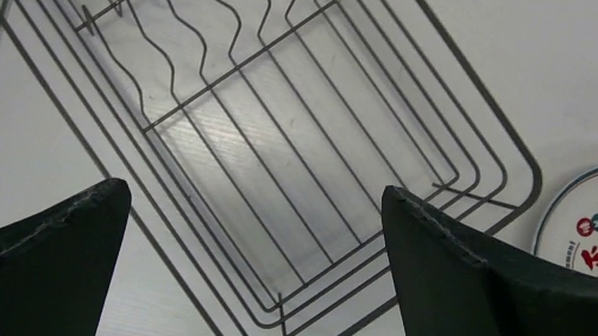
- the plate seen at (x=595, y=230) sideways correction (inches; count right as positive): 12.0
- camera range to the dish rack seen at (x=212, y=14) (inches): 16.8
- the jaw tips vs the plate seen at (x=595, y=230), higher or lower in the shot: higher
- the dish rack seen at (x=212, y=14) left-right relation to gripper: left
